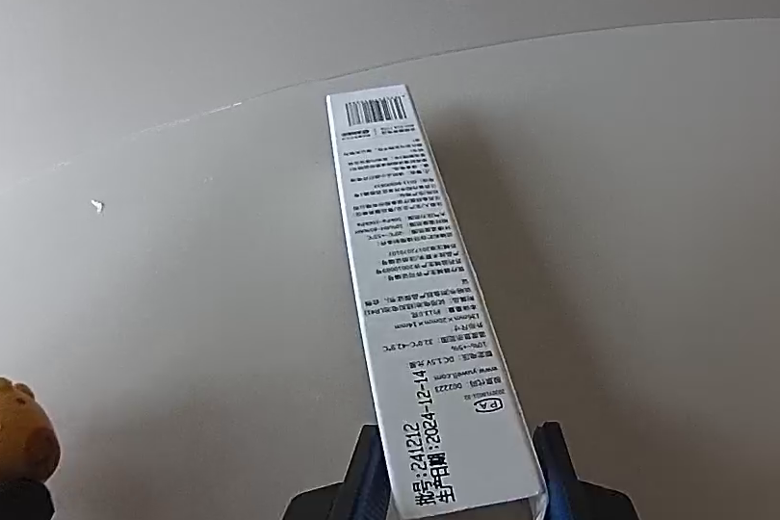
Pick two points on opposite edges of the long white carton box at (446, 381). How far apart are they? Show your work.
Actual size ≈ 2.7 cm
Edges: (373, 402), (505, 365)
Apparent size = √((505 - 373)² + (402 - 365)²) = 137 px
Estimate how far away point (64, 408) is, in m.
0.156
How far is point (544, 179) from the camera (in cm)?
18.9
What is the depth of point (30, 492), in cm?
10.9
